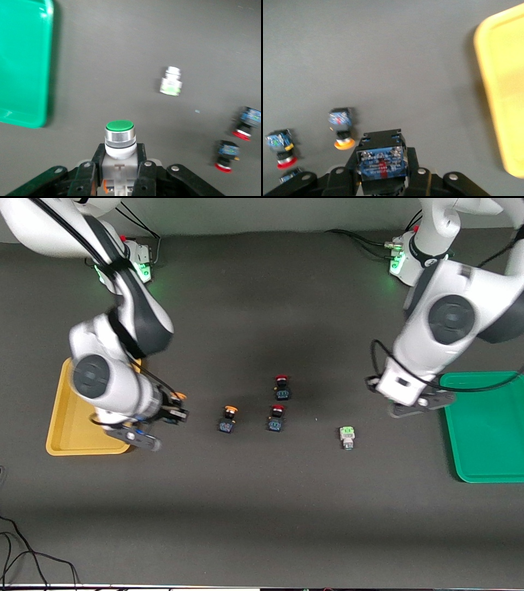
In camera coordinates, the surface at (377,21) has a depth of 31.5cm.
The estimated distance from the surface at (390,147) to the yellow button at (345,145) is 26.0cm.
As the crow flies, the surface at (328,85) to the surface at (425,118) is 20.6cm.
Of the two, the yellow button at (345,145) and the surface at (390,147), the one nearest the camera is the surface at (390,147).
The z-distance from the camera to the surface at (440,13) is 30.8cm.
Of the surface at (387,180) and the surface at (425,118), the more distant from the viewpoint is the surface at (425,118).
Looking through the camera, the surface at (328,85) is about 35.5cm away.
